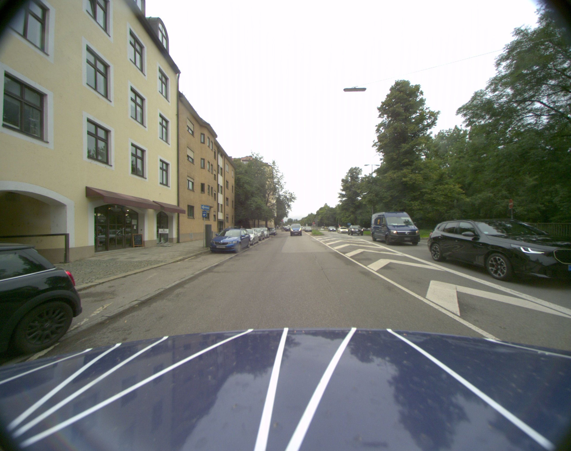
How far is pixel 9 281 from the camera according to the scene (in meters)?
2.59

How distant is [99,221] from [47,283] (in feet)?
31.8

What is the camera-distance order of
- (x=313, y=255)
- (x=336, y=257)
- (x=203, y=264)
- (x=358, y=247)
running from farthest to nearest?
(x=358, y=247) > (x=313, y=255) > (x=336, y=257) > (x=203, y=264)

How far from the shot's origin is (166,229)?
1631 centimetres

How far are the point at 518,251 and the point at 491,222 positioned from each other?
56.7 m

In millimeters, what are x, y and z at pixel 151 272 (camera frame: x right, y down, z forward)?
(-5069, 1655, 7498)

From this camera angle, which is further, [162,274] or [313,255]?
[313,255]

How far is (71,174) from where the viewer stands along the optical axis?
28.0 feet

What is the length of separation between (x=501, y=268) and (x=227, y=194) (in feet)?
105

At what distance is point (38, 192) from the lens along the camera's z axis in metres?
7.34

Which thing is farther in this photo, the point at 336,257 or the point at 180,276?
the point at 336,257

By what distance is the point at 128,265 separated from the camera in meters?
8.74

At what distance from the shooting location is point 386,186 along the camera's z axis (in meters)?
29.1

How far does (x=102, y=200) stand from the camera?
392 inches

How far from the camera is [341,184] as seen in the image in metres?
51.9

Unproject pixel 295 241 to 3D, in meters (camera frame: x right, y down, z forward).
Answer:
(0.98, 1.47, 21.93)

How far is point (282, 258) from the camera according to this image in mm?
10645

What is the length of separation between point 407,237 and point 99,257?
705 inches

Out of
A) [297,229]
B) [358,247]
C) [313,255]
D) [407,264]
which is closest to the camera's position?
[407,264]

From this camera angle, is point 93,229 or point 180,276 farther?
point 93,229

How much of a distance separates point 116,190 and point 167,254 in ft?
14.2

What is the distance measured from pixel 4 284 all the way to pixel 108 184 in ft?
33.1

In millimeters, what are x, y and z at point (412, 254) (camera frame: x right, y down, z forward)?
(6671, 1437, 10662)
